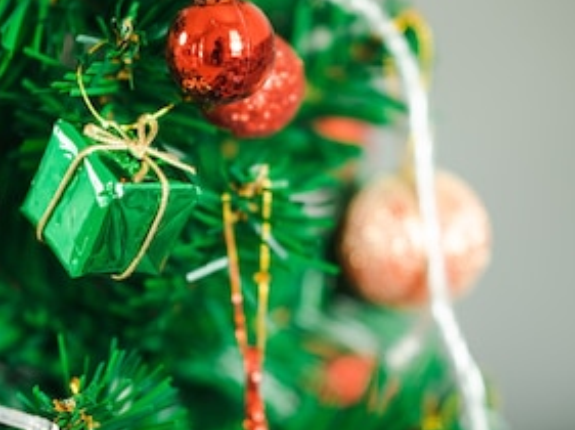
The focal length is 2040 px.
To grasp the green gift box ornament near (109,199), the gripper must open about 1.2 inches.
The hanging red bauble near (219,39) lies at a distance from the green gift box ornament near (109,199) of about 1.5 inches.
Seen from the camera, the hanging red bauble near (219,39) lies at a depth of 15.4 inches.
